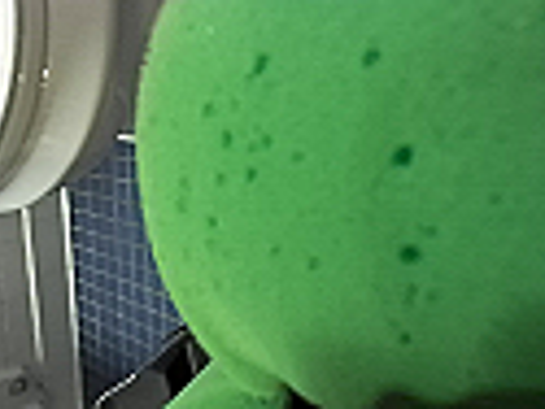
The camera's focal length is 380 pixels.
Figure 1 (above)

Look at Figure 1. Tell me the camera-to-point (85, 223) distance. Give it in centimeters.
101.9 cm.
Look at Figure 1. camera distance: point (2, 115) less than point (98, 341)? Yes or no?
Yes.
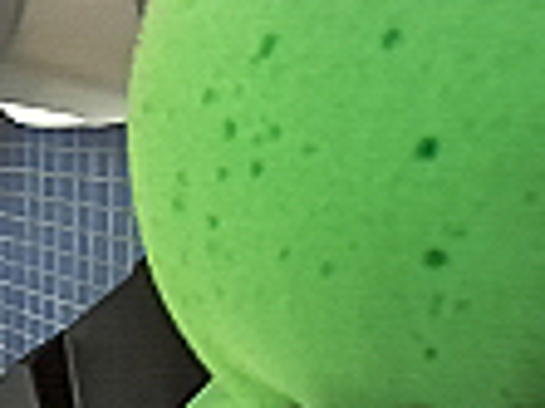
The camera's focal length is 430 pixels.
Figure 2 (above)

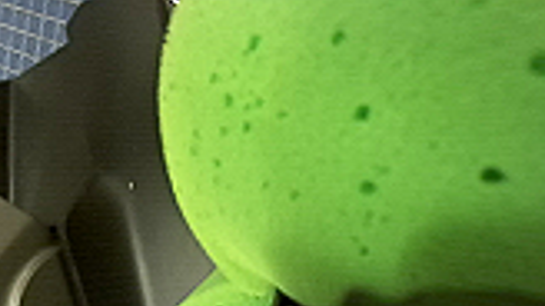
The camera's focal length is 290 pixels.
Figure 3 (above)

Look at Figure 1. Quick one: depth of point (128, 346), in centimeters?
101.0 cm.
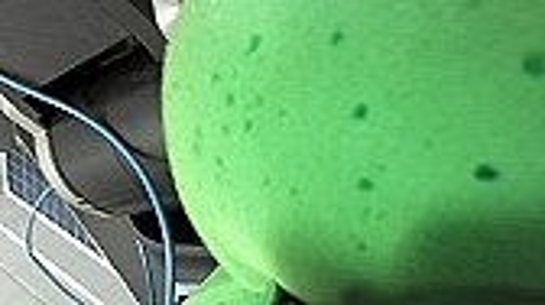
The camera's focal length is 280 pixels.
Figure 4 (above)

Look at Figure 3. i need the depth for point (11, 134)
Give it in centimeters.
38.8 cm.
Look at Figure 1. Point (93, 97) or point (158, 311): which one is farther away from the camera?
Point (158, 311).
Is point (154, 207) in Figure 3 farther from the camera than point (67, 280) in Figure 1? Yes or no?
No.
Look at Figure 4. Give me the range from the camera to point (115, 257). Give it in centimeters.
34.4 cm.
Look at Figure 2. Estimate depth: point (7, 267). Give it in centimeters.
97.4 cm.
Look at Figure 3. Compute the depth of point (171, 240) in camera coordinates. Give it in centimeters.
25.6 cm.
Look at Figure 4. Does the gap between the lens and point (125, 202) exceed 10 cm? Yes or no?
Yes.
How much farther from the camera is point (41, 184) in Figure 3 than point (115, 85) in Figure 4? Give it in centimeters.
17.6 cm.
